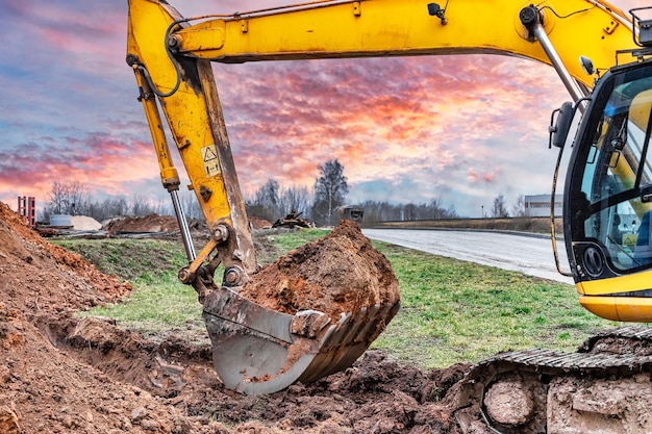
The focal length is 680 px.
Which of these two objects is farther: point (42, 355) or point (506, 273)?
point (506, 273)

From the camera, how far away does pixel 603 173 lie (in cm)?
450

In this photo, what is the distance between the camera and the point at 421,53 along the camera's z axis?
606 cm

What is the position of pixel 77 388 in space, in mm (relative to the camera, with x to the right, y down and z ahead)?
(-1693, 1171, 4621)

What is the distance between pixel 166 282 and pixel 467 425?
1284cm

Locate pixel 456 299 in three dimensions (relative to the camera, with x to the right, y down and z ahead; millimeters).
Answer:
(2515, 1583, 13047)

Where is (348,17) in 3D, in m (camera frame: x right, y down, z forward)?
(0.21, -1.85, 6.27)

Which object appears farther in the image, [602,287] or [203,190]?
[203,190]

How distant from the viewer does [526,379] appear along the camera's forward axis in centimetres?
473

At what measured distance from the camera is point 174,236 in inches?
1003

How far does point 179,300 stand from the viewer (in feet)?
42.6

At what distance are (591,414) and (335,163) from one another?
185 feet

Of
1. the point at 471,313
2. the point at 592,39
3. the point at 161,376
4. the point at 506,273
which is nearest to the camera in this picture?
the point at 592,39

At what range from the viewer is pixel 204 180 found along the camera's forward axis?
22.9ft

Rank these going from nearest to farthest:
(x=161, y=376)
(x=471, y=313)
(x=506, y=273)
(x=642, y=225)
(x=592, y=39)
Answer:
(x=642, y=225)
(x=592, y=39)
(x=161, y=376)
(x=471, y=313)
(x=506, y=273)

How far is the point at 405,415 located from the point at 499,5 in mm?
3407

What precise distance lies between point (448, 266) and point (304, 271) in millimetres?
13134

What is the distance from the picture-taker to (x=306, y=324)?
18.0ft

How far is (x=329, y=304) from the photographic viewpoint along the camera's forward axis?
560 centimetres

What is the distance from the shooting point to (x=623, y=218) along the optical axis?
14.5 ft

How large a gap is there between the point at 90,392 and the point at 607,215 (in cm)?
367

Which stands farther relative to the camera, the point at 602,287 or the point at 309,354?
the point at 309,354

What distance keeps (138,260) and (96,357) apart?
10.8 metres
